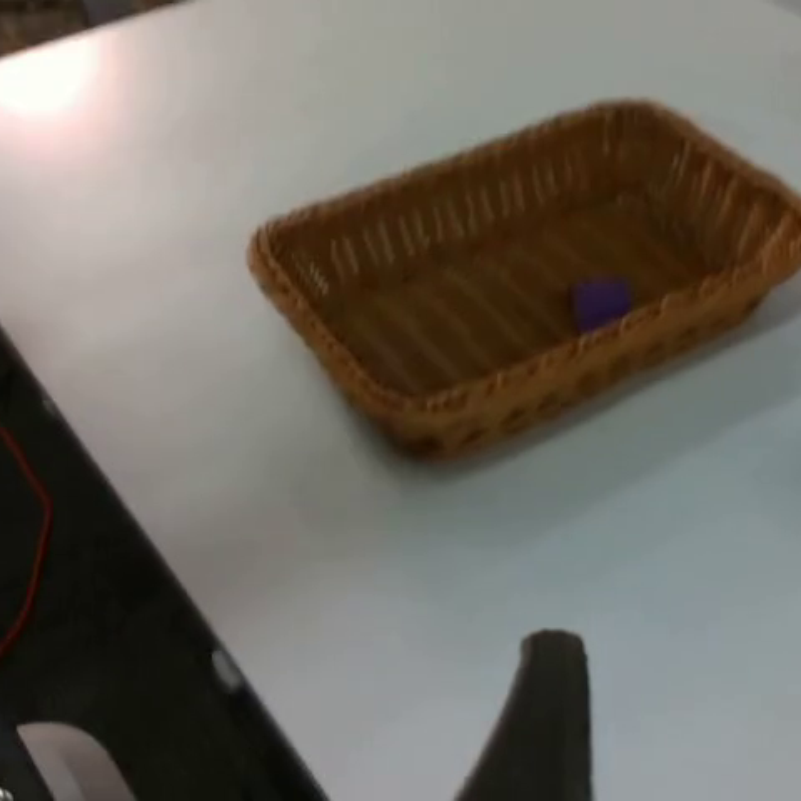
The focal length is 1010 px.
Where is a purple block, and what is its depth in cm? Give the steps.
Position in the image: (601, 299)
Endpoints: (572, 307), (629, 301)
Apparent size = sqrt((629 - 572)**2 + (307 - 301)**2) = 57 px
Physical size ~ 3.2 cm
Depth = focal length * physical size / apparent size = 1010 * 3.2 / 57 = 56.7 cm
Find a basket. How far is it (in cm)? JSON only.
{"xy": [424, 282], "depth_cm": 63.4}
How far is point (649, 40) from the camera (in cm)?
87.5
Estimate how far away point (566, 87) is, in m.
0.820
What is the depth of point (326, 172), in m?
0.735
